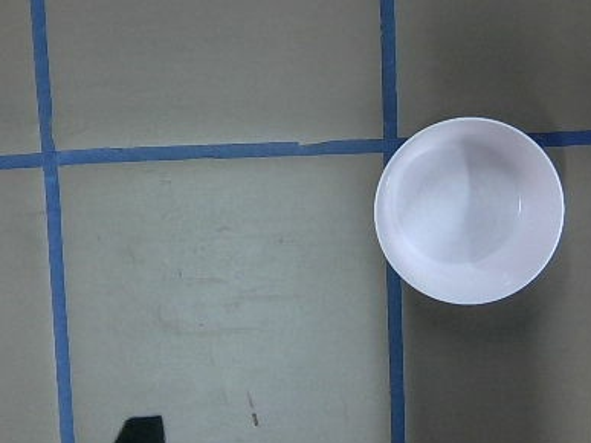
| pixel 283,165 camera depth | 49.1 cm |
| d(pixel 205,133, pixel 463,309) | 21.8 cm |
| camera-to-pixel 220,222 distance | 50.1 cm |
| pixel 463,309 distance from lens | 49.7 cm |
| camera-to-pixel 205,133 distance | 49.2 cm |
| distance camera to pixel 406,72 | 47.4 cm |
